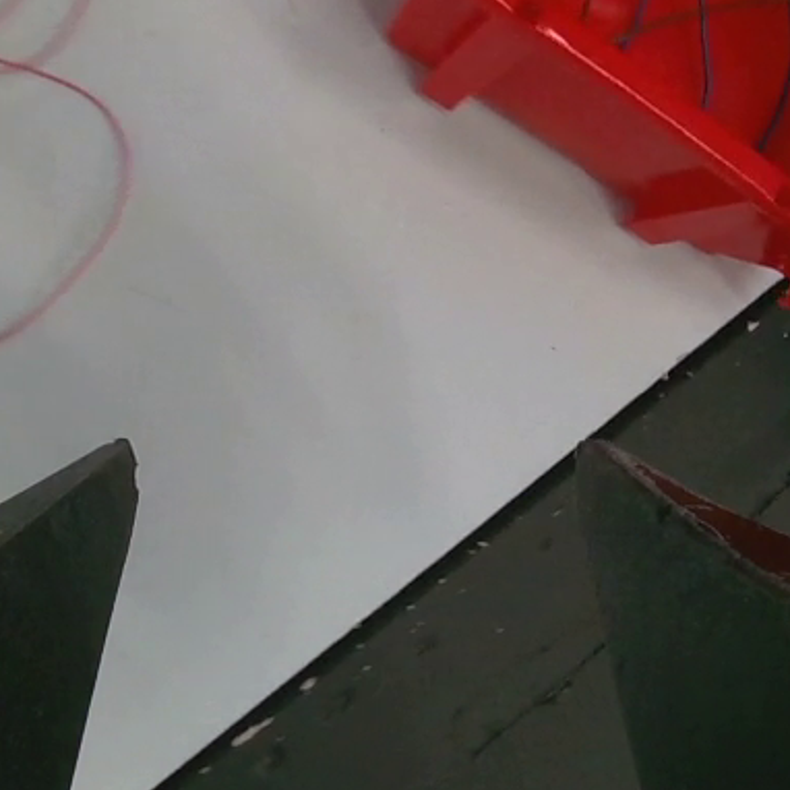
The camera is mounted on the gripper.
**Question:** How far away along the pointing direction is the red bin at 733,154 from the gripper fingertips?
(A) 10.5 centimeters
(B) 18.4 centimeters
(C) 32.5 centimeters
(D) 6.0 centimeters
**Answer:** A

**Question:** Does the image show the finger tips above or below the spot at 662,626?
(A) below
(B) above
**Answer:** B

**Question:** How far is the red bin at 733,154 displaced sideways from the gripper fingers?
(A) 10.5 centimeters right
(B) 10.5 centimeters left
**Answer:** A

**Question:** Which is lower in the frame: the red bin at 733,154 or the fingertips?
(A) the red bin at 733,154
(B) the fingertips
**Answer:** B

